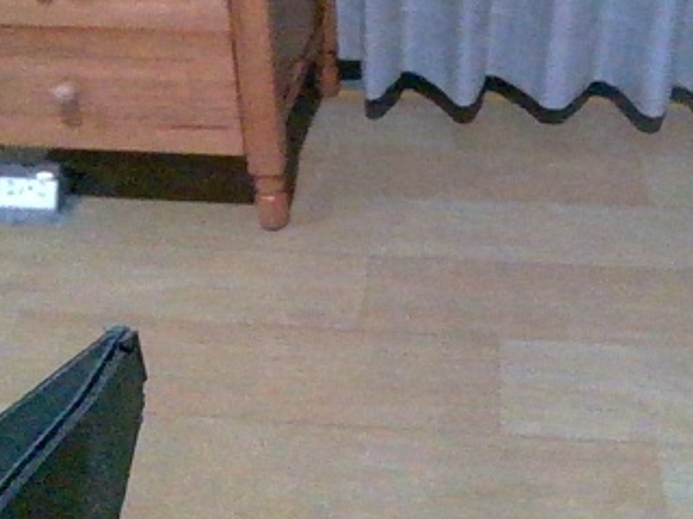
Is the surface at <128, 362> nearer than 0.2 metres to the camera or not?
Yes
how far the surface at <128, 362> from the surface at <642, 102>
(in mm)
1171
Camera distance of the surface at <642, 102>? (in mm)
1162
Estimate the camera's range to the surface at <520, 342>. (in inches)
34.8
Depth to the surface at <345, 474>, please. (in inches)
30.1
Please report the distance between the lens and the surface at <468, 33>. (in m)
1.128
